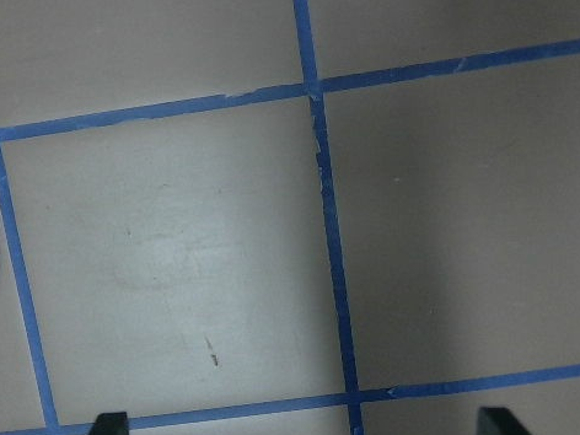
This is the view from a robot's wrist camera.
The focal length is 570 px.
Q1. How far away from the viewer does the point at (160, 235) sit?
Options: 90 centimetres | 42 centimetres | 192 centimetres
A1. 42 centimetres

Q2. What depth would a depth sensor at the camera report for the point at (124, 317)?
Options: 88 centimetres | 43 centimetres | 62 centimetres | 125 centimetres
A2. 43 centimetres

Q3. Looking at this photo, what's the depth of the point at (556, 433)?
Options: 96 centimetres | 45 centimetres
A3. 45 centimetres

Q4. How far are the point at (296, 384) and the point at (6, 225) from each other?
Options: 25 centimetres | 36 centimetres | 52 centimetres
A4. 25 centimetres

